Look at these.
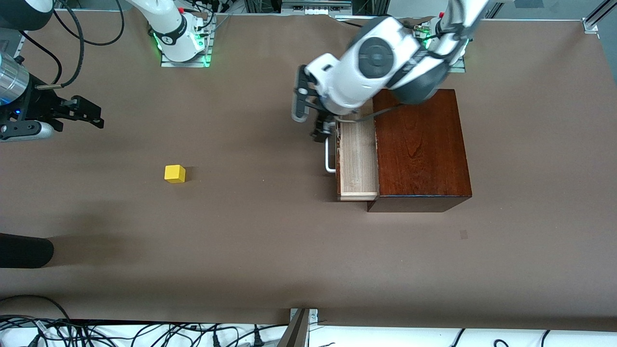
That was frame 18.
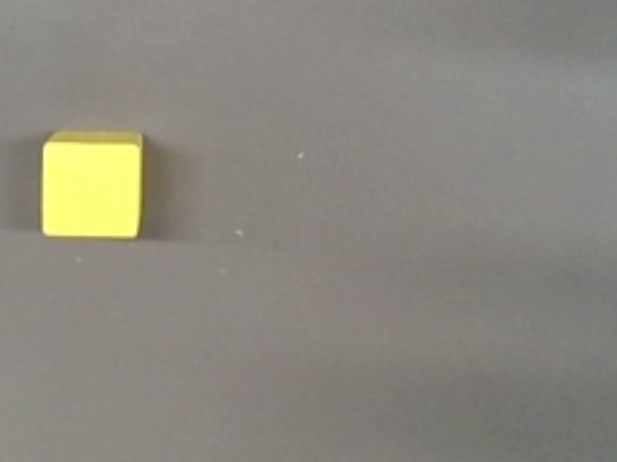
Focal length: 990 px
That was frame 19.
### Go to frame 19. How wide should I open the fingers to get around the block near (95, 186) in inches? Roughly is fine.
Approximately 2 in.

